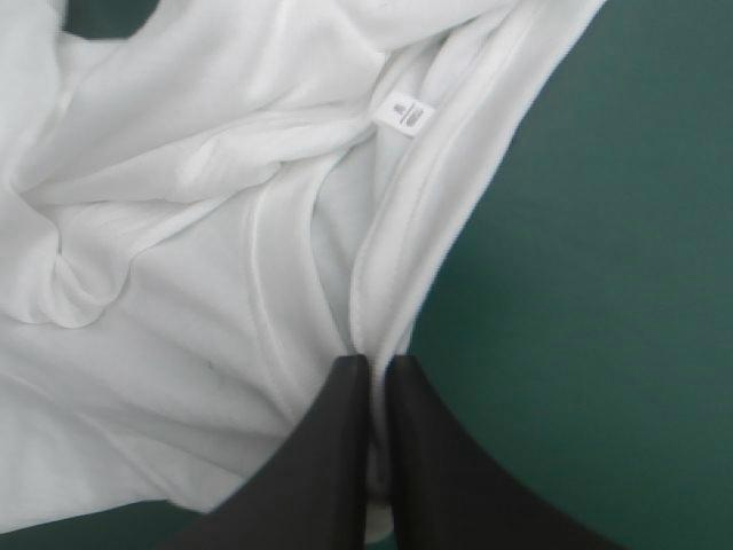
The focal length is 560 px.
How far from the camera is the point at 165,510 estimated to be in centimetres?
24.8

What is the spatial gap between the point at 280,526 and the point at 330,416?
0.029 metres

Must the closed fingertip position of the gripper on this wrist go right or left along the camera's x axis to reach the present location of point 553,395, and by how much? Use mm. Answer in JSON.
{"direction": "right", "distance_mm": 76}

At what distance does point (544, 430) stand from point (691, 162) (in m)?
0.121

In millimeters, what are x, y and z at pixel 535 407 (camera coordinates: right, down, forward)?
(71, 66, 237)

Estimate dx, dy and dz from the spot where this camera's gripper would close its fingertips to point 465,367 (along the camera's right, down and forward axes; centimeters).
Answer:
(4.1, 1.8, 11.6)

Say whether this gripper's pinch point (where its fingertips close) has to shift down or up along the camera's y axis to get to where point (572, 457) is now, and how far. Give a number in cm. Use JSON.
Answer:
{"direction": "down", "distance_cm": 5.5}

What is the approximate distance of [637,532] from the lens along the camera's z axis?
0.780ft

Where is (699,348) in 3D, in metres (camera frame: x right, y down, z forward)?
(0.133, 0.040, 0.227)

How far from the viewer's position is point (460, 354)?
237 mm

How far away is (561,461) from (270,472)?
0.195 m

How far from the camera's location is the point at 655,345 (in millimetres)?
229

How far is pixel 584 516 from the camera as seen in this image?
24.0cm

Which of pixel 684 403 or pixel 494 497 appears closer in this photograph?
pixel 494 497

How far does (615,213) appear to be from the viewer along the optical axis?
0.734 feet

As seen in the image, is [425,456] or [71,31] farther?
[71,31]

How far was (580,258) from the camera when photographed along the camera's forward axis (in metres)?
0.227

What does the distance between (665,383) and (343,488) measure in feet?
0.660

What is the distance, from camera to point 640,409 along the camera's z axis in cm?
23.2

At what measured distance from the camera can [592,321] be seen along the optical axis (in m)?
0.230

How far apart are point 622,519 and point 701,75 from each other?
18.1cm

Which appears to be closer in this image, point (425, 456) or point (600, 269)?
point (425, 456)

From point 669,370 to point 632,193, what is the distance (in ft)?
0.240

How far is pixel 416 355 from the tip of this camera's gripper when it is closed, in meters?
0.120

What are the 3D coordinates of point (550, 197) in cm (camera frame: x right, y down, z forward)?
(7.3, -2.0, 22.5)
